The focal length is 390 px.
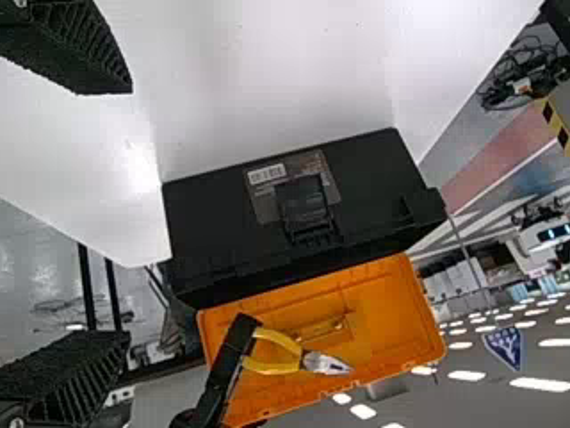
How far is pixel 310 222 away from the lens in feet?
1.528

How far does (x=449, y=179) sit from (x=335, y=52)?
3.499 m

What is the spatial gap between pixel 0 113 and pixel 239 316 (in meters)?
0.310

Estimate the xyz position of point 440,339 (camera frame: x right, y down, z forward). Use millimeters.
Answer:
(245, 198, 610)

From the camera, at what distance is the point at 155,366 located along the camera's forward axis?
152.1 centimetres

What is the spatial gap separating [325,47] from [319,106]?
9.2 centimetres

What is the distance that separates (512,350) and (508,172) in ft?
7.054

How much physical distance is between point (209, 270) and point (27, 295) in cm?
344.0

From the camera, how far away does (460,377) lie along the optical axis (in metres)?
7.285

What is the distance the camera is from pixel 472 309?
915.0 cm

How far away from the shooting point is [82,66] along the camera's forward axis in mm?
171

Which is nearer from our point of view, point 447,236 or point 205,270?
point 205,270

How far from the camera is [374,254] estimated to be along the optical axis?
24.88 inches

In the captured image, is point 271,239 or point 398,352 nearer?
point 271,239

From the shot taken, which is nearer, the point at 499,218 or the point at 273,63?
the point at 273,63

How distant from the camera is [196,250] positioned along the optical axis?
456 mm

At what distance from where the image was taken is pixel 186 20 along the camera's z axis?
0.280 metres

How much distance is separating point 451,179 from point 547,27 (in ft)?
6.337

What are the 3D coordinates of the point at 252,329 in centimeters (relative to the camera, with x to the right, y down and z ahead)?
(-3.9, 13.4, 45.1)

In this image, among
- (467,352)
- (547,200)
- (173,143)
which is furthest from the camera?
(467,352)

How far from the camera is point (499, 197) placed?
481.0 centimetres

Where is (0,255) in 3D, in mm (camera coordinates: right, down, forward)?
(-1754, 259, 2334)

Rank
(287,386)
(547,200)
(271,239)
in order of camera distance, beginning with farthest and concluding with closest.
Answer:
(547,200) → (287,386) → (271,239)
